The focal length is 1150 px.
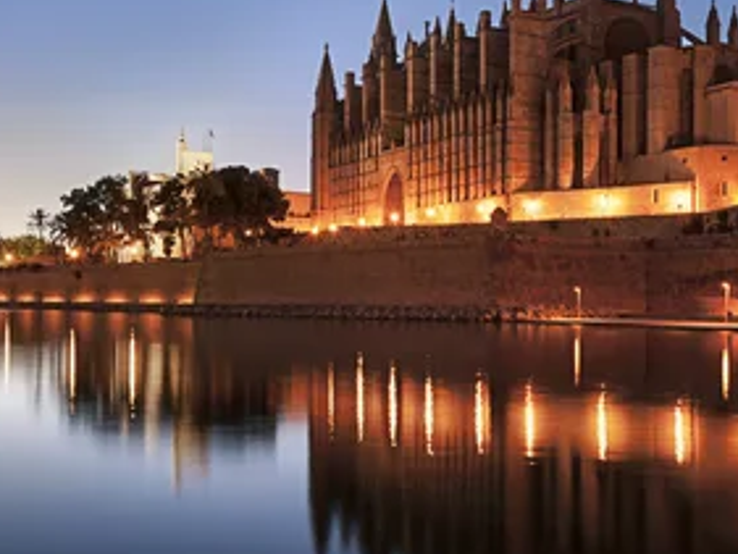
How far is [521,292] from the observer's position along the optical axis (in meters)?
57.7

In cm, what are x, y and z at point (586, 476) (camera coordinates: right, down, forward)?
(198, 181, 1049)

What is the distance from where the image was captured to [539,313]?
56.5 m

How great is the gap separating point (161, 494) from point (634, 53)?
72119mm

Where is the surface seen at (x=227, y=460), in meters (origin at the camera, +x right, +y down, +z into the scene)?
(-1.44, 1.87, 11.78)

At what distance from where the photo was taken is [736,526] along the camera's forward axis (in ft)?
27.4

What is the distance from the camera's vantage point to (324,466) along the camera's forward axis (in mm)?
11304

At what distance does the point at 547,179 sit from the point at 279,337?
41.8 metres

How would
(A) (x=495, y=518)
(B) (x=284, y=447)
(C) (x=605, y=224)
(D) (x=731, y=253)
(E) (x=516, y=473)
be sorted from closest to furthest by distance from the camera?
(A) (x=495, y=518)
(E) (x=516, y=473)
(B) (x=284, y=447)
(D) (x=731, y=253)
(C) (x=605, y=224)

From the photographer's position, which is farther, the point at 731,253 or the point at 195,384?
the point at 731,253

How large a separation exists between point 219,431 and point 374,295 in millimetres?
51986

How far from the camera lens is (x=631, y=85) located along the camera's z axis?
7403 centimetres

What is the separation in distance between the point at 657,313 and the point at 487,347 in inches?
1062

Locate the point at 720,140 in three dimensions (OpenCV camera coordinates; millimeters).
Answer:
(20777, -8060, 67843)

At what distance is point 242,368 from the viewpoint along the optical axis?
24830mm

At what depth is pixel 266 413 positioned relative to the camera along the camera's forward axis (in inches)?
627

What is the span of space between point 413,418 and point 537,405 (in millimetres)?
2425

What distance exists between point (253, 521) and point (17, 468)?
12.8ft

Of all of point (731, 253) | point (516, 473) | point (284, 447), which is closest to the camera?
point (516, 473)

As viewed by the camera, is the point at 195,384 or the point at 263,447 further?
the point at 195,384

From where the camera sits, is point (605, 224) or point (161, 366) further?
point (605, 224)

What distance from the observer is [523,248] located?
191 feet

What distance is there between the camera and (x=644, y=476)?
10484 mm
